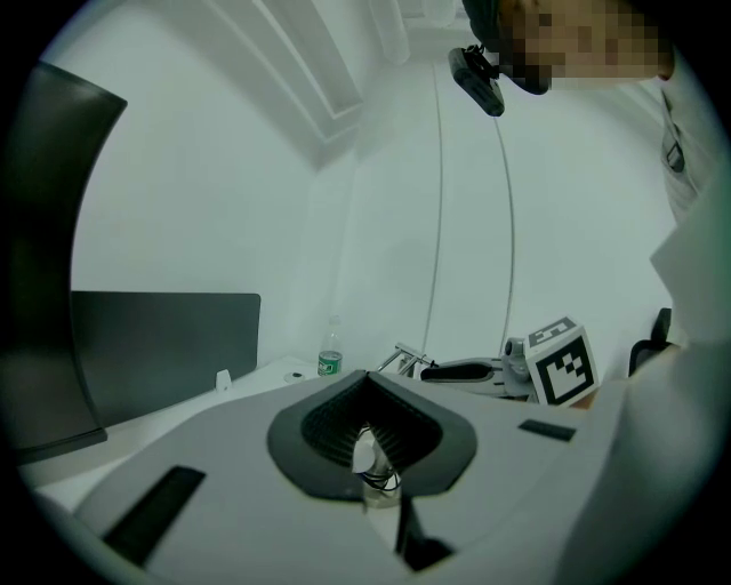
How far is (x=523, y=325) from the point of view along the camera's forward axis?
516mm

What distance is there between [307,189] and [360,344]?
0.689 metres

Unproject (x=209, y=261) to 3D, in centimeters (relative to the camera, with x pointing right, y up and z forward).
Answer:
(-38.4, 7.4, 33.1)

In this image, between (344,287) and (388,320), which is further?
(344,287)

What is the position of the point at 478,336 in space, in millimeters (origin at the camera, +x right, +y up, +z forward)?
(414, -169, 567)

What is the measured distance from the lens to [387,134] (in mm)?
703

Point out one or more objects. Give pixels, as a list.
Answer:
- lamp (402, 358)

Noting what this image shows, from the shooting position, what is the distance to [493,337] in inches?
21.63

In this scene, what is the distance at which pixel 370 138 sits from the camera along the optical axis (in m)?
0.725

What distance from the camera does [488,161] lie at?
1.865 ft

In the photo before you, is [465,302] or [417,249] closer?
[465,302]

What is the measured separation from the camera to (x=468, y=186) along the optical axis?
1.952ft

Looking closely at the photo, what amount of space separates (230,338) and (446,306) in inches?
27.21

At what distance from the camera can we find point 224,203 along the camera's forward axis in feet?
1.105

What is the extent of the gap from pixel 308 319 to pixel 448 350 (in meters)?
0.562

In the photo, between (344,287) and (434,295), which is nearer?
(434,295)

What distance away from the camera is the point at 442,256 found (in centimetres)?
61.9

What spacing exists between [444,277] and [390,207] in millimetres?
367
